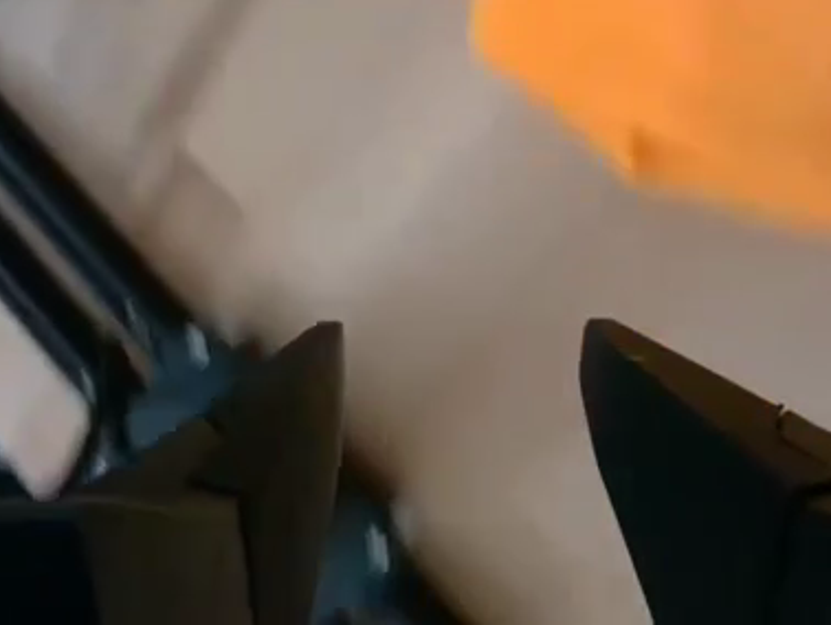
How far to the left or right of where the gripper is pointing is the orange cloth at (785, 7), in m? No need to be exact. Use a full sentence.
Relative to the jaws, the side-to-side position of the orange cloth at (785, 7) is 0.09 meters right.
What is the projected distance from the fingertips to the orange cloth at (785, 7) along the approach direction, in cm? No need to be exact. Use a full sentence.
Ignoring sideways offset, the orange cloth at (785, 7) is ahead of the fingertips along the approach axis by 10 centimeters.
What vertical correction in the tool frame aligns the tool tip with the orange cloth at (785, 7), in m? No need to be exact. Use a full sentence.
For the arm to point straight at the orange cloth at (785, 7), its up/down shift in the gripper's own frame is 0.05 meters up.
